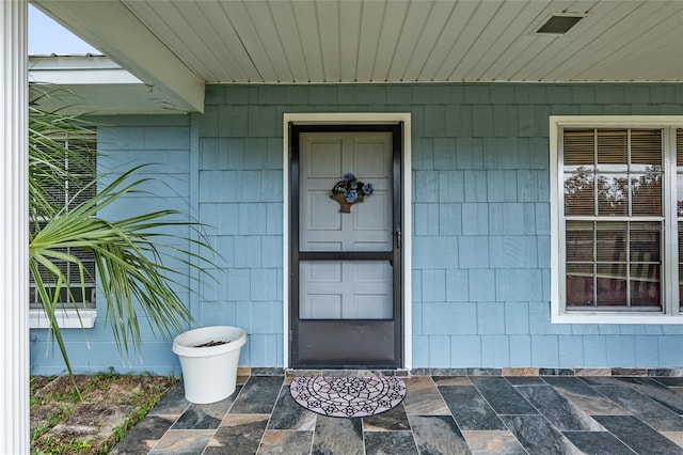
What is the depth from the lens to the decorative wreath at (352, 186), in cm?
303.5
